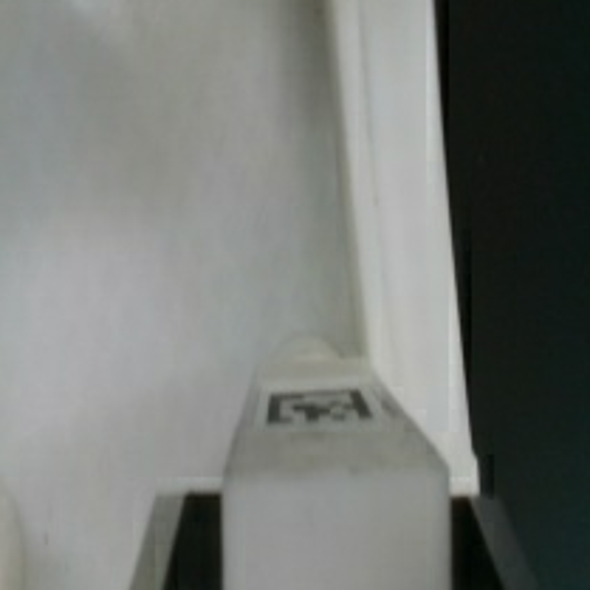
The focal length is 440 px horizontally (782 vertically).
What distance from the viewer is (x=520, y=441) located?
15.6cm

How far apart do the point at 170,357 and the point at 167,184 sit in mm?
35

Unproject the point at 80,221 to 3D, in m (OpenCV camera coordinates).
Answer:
(-0.076, -0.015, 0.159)

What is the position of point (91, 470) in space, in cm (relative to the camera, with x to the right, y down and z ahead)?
(-7.5, 3.7, 16.7)

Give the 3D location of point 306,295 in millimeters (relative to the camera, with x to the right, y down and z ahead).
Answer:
(4, 0, 156)

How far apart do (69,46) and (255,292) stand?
80 mm

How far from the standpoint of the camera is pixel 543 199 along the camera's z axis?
149 millimetres

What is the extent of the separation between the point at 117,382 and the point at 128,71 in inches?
2.45

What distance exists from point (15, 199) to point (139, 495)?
75mm

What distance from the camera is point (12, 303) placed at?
0.163 meters

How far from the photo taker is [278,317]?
157 millimetres

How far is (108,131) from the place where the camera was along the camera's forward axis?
0.156 meters

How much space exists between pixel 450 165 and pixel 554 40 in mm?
39

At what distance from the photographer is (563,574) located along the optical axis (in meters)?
0.159

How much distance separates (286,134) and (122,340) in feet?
0.237

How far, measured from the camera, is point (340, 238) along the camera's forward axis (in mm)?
153

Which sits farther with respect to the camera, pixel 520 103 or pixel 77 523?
pixel 77 523

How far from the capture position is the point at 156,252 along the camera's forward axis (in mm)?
158

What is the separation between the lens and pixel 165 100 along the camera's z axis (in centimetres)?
15.3
